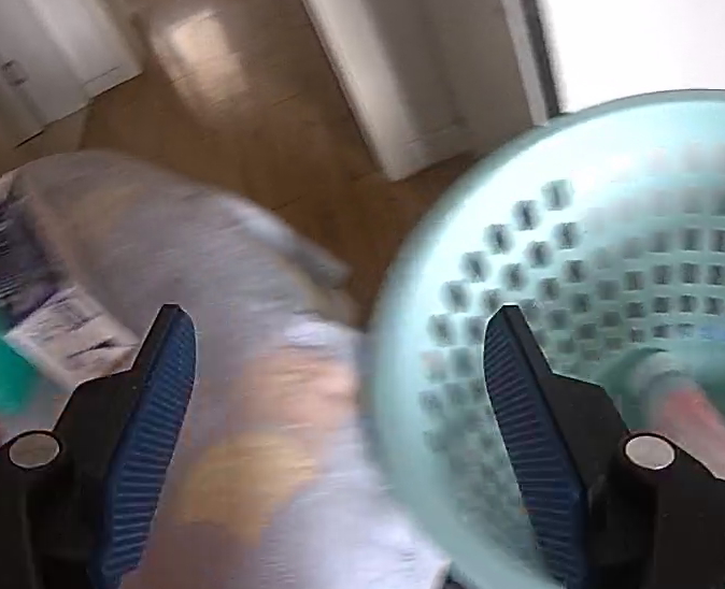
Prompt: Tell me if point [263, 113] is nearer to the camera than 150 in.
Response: Yes.

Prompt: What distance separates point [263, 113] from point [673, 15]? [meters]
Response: 1.41 m.

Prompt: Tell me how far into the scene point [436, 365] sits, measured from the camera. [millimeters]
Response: 310 mm.

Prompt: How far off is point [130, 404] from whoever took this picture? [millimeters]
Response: 95 mm.

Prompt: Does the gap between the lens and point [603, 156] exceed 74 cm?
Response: No.

